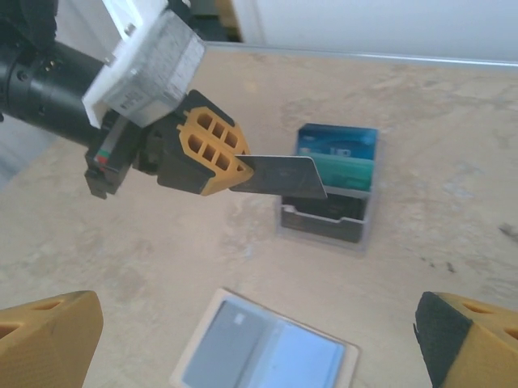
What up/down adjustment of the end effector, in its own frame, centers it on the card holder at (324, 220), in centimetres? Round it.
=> 11 down
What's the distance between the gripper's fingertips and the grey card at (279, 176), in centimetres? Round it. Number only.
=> 15
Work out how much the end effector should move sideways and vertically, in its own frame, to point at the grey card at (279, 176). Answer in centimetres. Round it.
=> 1 to the right, 2 down
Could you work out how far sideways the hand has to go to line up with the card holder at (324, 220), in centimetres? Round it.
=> 7 to the right
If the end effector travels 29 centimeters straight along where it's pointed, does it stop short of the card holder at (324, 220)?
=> No.
